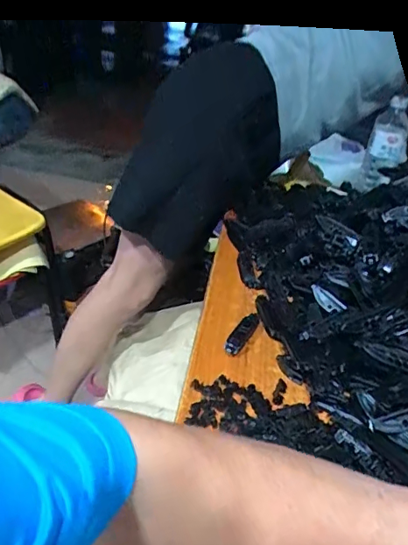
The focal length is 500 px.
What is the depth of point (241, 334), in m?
0.596
